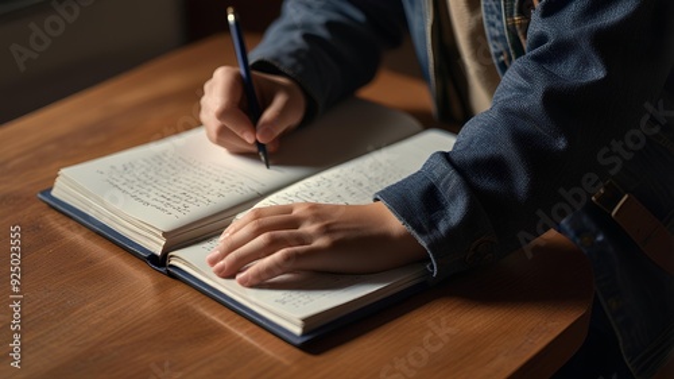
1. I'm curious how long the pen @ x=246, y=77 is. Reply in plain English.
The overall length of the pen @ x=246, y=77 works out to 0.14 m.
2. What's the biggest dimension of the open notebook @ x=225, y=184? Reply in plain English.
The maximum extent of the open notebook @ x=225, y=184 is roughly 0.34 m.
